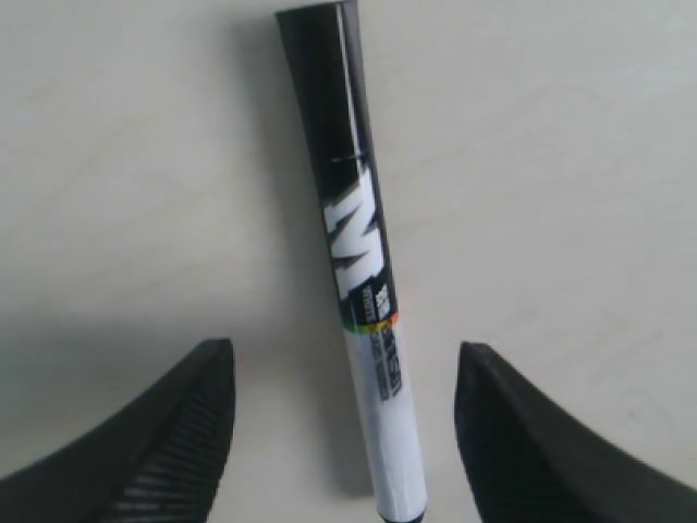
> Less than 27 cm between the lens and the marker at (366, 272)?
Yes.
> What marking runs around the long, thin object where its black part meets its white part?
A thin multicoloured band runs around it.
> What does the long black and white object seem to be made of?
Plastic
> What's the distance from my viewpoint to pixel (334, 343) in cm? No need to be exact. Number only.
15
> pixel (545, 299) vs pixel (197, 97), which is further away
pixel (545, 299)
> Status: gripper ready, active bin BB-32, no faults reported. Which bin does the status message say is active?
BB-32
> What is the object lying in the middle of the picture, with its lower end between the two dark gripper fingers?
A marker pen
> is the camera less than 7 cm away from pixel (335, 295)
No.
